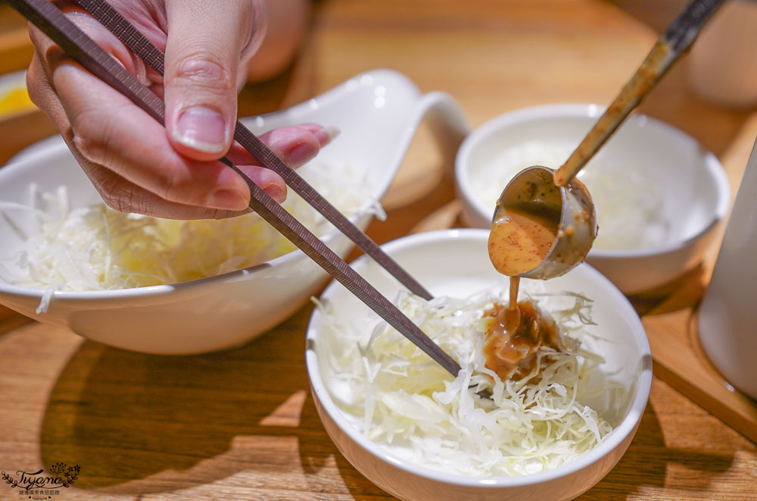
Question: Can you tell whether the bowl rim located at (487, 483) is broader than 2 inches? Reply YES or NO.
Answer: YES

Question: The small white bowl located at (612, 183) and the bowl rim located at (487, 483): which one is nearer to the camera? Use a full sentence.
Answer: Looking at the small white bowl located at (612, 183) and the bowl rim located at (487, 483), the camera sits closer to the bowl rim.

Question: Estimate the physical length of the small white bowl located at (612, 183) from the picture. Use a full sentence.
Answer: The overall length of the small white bowl located at (612, 183) works out to 12.2 centimeters.

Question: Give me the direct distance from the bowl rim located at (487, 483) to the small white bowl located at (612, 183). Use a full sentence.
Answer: The Euclidean distance from the bowl rim located at (487, 483) to the small white bowl located at (612, 183) measures 18.8 centimeters.

